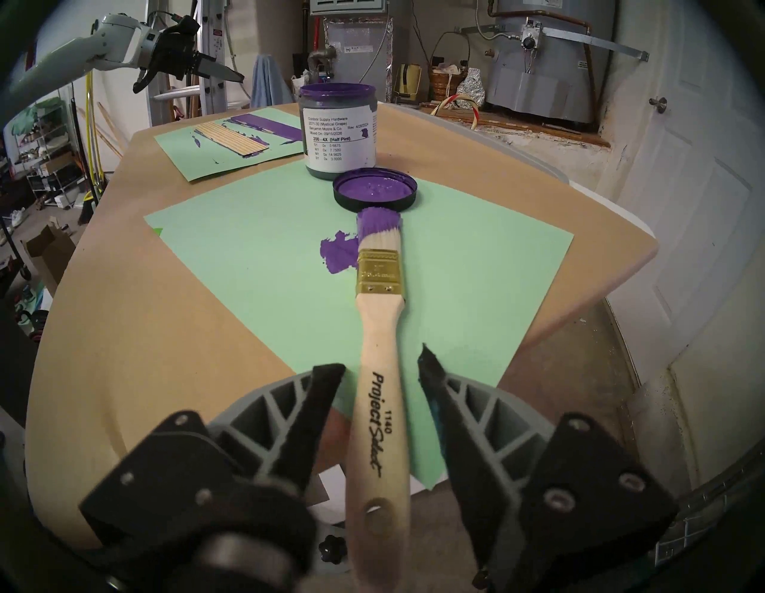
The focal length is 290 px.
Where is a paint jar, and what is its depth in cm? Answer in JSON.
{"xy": [338, 112], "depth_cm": 23.2}
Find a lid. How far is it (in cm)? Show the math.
Pixel: (370, 186)
Edges: (334, 190), (417, 189)
Span in pixels = sqrt((417 - 334)^2 + (190 - 189)^2) = 83 px
True span ≈ 7.1 cm
Depth = focal length * true span / span in pixels = 290 * 7.1 / 83 = 24.8 cm
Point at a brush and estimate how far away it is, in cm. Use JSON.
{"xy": [378, 449], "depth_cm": 9.3}
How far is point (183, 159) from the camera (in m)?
0.318
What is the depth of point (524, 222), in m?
0.229
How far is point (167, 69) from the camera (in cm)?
41.8
